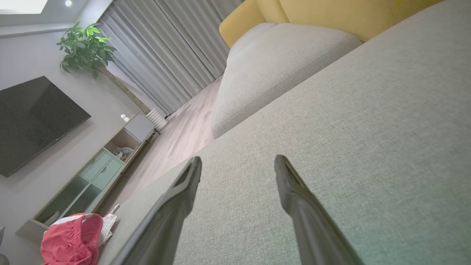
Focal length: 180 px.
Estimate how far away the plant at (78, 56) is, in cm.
267.4
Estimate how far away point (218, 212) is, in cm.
23.7
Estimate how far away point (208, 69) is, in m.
3.540
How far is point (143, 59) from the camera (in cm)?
346.6
